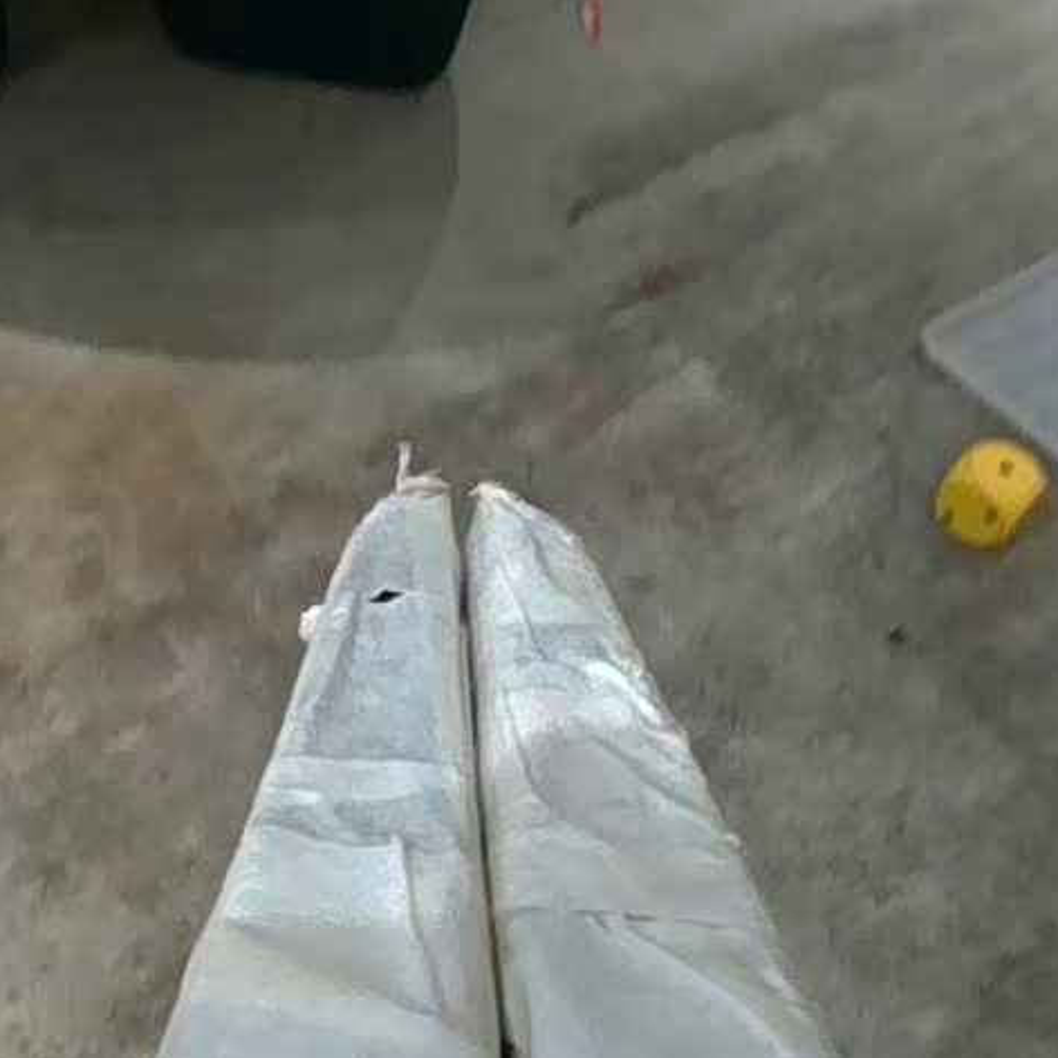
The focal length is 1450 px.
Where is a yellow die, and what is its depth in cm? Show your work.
Pixel: (989, 492)
Opposite edges: (952, 538), (1025, 450)
Apparent size = sqrt((1025 - 952)^2 + (538 - 450)^2) = 114 px
Physical size: about 7.0 cm
Depth = focal length * physical size / apparent size = 1450 * 7.0 / 114 = 89.0 cm
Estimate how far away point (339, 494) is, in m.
0.948
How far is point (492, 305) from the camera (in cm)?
105.7
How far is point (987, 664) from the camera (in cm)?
89.0
